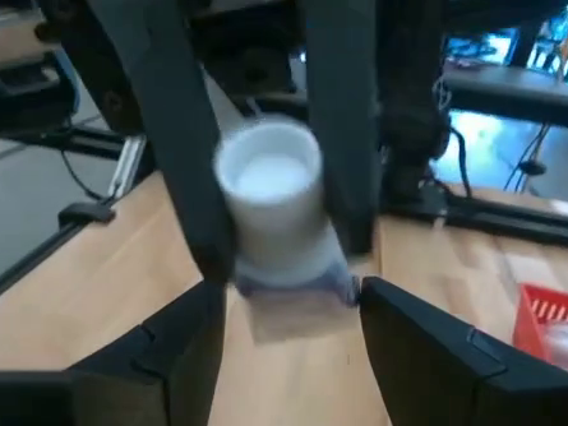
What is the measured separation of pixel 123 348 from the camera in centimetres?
6.4

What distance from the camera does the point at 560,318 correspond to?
363 mm

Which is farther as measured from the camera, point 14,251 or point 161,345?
point 14,251

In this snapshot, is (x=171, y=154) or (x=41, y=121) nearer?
(x=171, y=154)

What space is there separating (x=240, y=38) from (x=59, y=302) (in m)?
0.31

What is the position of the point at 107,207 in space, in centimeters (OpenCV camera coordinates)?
(-21.1, -0.7, 48.8)

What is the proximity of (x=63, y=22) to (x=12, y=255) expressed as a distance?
39.9 cm

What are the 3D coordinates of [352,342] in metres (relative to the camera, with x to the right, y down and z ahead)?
(0.058, 0.110, 0.356)

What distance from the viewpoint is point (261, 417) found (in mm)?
279

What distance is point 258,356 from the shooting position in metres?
0.33

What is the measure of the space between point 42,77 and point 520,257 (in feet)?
1.84

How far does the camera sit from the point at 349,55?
0.217 feet

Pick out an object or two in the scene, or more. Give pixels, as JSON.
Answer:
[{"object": "white cap", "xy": [266, 177]}]

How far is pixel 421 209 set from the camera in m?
0.57

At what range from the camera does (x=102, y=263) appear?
15.80 inches

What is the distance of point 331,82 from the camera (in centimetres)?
6.5

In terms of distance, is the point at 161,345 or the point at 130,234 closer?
the point at 161,345

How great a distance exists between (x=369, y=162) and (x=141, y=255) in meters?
0.40
